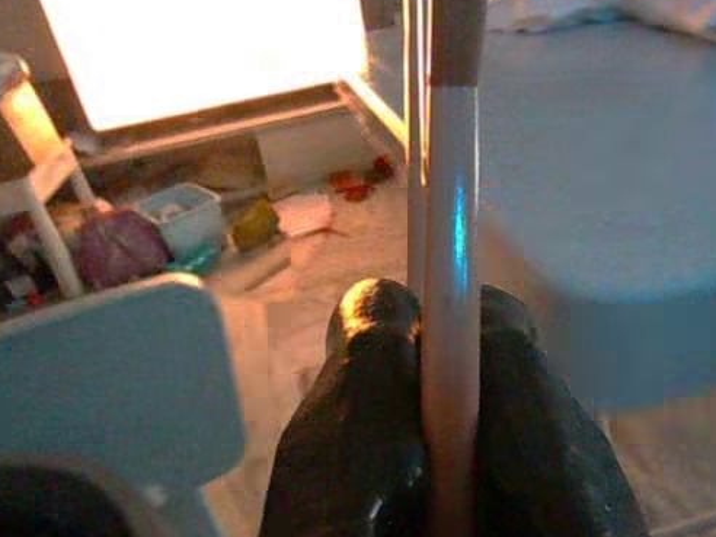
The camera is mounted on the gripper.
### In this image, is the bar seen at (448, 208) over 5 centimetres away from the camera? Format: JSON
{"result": true}

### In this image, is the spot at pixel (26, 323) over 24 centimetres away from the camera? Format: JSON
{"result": true}

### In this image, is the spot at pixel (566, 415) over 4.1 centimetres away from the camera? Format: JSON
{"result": true}

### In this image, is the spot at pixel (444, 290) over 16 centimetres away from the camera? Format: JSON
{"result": false}

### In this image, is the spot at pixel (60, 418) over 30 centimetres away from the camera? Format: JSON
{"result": true}

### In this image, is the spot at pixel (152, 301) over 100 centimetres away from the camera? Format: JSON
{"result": false}

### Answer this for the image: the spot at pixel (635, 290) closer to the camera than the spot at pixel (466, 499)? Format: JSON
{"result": false}

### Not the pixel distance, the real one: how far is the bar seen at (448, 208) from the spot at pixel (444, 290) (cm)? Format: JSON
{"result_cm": 1.0}

